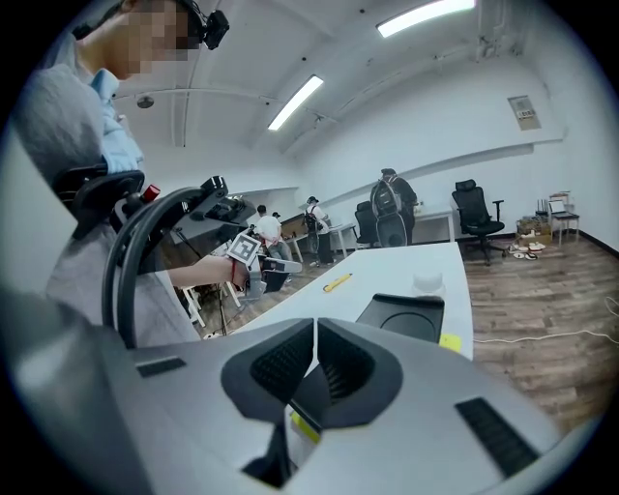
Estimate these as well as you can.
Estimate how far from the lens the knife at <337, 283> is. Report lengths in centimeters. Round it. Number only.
59
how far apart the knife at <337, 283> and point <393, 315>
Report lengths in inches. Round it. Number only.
15
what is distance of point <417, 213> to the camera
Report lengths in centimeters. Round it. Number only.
179
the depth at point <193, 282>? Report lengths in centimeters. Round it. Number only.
27
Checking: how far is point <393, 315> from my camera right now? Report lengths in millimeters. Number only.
219
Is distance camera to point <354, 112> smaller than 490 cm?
Yes.
